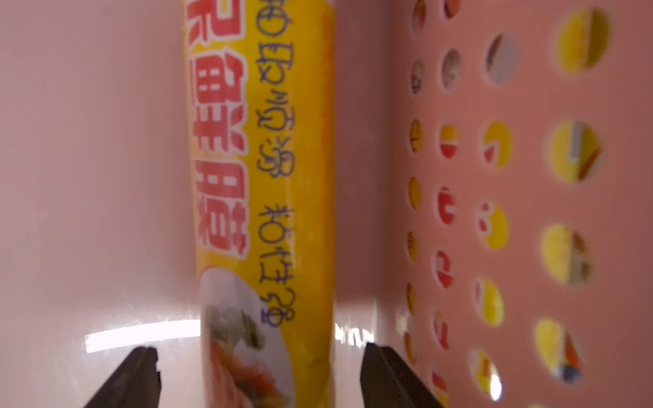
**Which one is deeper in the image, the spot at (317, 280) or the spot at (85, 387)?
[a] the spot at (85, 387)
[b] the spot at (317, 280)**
[a]

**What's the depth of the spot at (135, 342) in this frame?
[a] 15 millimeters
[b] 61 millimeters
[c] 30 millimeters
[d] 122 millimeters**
[d]

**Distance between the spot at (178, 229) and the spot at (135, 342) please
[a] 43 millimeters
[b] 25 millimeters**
[a]

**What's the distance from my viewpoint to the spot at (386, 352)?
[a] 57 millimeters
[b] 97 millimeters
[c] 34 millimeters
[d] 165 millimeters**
[b]

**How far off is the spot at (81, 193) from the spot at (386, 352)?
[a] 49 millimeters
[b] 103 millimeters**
[b]

